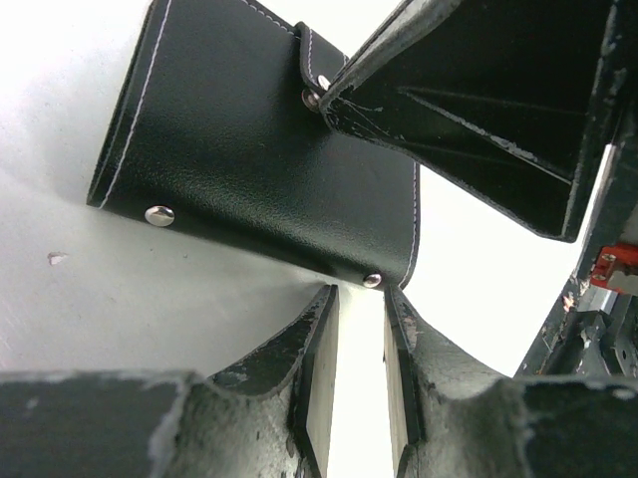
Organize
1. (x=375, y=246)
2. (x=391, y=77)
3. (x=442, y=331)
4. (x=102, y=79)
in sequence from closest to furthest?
1. (x=391, y=77)
2. (x=102, y=79)
3. (x=375, y=246)
4. (x=442, y=331)

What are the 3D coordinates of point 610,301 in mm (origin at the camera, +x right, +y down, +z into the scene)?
(210, 45, 287)

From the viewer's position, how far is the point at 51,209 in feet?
0.368

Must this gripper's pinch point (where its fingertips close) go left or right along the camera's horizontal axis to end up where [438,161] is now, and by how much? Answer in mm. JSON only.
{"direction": "right", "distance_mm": 18}

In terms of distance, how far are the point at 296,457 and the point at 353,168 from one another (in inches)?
4.06

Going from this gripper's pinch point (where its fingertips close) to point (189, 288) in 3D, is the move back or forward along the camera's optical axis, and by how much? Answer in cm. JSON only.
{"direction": "back", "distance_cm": 2.1}

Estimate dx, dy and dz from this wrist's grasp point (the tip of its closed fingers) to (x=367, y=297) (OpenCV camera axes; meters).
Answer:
(0.004, 0.003, 0.016)

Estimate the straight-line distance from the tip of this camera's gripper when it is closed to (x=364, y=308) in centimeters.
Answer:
1.6

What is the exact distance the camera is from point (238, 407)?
1.68 inches

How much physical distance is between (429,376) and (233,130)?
0.090m

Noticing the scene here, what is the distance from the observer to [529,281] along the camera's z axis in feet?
0.771

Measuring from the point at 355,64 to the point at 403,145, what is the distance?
2.6cm

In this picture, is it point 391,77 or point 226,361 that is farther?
point 226,361

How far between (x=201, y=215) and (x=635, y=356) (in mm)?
307

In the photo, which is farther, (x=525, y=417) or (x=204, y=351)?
(x=204, y=351)

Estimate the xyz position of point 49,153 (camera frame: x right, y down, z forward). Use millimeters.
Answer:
(-66, -21, 114)

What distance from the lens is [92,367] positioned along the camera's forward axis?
111mm

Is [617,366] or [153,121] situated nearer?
[153,121]

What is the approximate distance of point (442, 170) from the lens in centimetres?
11.5

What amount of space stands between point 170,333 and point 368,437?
8.1 cm

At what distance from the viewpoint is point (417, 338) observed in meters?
0.093

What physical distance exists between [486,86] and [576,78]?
0.018 m

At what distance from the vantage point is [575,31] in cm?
6.8

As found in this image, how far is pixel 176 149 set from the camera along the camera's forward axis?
0.389 feet

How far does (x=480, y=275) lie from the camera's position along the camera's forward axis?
20.9cm

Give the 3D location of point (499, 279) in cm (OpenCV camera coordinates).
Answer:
(9.5, 2.1, 21.8)

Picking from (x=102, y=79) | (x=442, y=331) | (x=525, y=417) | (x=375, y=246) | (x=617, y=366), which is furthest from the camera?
(x=617, y=366)
